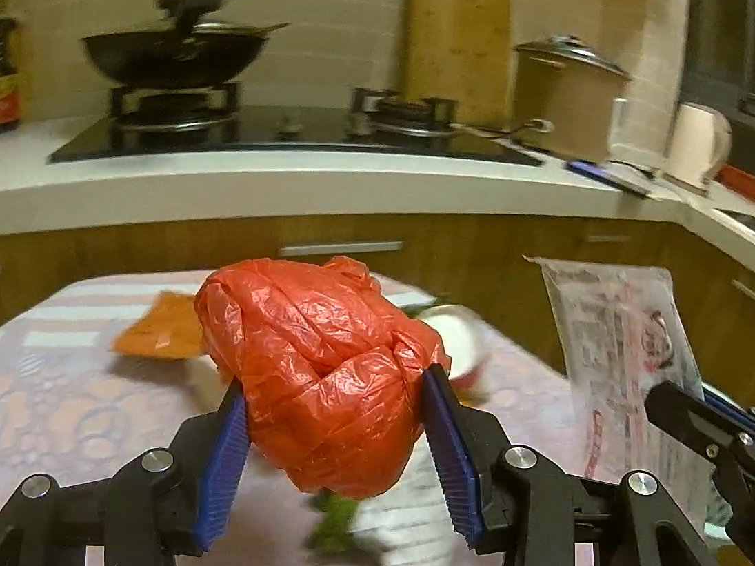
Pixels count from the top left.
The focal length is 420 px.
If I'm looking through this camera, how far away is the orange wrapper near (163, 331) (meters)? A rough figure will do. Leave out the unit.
0.31
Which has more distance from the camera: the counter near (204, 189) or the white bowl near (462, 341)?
counter
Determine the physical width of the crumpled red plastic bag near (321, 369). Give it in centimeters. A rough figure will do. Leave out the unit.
8
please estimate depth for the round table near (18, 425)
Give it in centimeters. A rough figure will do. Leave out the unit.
22
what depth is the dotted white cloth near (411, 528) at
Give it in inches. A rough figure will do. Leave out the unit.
7
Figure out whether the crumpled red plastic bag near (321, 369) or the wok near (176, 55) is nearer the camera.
crumpled red plastic bag
